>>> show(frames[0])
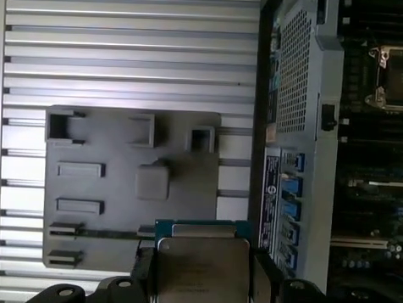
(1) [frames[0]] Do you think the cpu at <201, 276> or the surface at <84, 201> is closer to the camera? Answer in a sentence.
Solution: Comparing how far the cpu at <201, 276> and the surface at <84, 201> are from the camera, the nearer is the cpu at <201, 276>.
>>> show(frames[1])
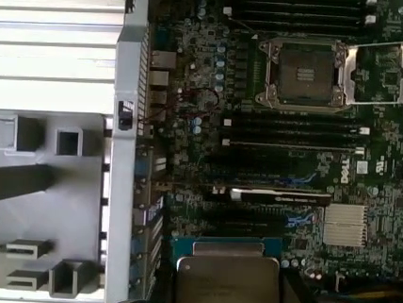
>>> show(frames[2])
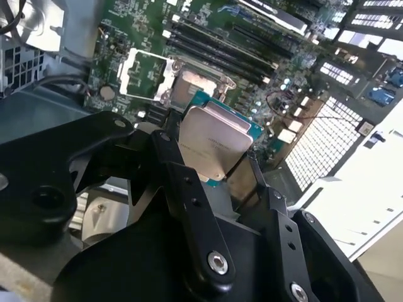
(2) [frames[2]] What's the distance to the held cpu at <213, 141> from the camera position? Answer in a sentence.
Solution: The z-distance from the camera to the held cpu at <213, 141> is 14.0 cm.
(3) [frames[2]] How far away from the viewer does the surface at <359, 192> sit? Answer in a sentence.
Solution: Relative to the camera, the surface at <359, 192> sits at a depth of 50.0 cm.
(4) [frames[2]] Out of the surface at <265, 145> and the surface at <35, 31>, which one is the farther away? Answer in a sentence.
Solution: Between the surface at <265, 145> and the surface at <35, 31>, the more distant from the lens is the surface at <265, 145>.
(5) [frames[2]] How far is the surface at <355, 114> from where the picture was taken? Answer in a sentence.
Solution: The surface at <355, 114> lies at roughly 27.1 cm from the camera.
